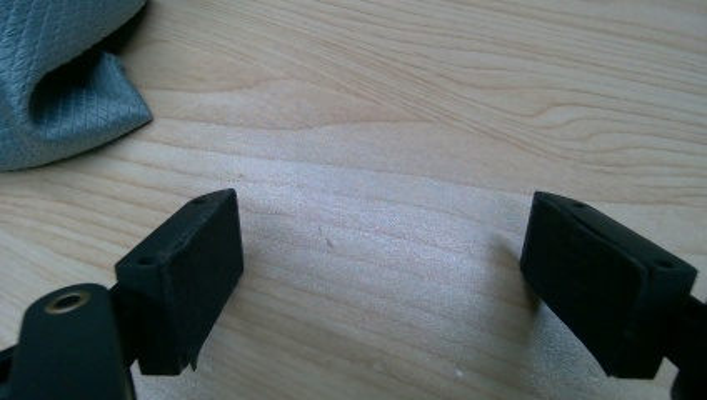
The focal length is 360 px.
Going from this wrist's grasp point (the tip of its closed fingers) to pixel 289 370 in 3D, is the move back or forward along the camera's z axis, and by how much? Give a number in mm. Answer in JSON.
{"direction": "back", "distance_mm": 23}

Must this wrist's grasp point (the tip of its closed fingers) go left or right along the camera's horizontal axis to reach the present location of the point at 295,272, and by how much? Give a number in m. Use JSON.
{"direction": "left", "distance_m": 0.025}

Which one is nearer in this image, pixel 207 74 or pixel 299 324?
pixel 299 324

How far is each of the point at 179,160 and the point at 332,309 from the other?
0.227 ft

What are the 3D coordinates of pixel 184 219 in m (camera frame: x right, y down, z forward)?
(-0.034, 0.004, 0.074)

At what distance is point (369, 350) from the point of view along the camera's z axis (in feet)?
0.30

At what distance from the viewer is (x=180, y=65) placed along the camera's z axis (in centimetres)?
13.6

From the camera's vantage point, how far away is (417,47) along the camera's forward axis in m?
0.14

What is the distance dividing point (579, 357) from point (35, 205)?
0.523 feet

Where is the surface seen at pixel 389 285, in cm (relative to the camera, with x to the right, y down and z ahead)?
(1.0, 2.3, 9.9)

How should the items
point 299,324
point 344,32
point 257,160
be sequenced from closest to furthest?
point 299,324, point 257,160, point 344,32

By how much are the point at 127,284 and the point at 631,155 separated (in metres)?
0.15

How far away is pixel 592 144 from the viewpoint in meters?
0.12

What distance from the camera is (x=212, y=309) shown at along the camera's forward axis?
0.07 metres

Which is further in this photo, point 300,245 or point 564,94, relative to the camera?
point 564,94

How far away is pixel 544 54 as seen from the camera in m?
0.14

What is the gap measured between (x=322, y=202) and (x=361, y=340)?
0.135ft

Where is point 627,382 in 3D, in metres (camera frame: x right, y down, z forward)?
(0.061, 0.040, 0.080)

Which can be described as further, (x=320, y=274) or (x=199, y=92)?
(x=199, y=92)

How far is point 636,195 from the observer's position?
0.11 m

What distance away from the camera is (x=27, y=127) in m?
0.10

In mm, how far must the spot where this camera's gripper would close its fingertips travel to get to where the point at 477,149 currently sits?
42

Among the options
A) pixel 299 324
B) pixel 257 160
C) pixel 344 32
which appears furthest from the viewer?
pixel 344 32

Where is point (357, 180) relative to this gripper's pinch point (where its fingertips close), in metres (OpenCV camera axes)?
(-0.007, -0.015, 0.002)

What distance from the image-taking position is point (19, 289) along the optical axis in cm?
9.8

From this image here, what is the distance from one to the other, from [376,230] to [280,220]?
2.8 centimetres

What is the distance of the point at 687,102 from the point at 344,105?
125 mm
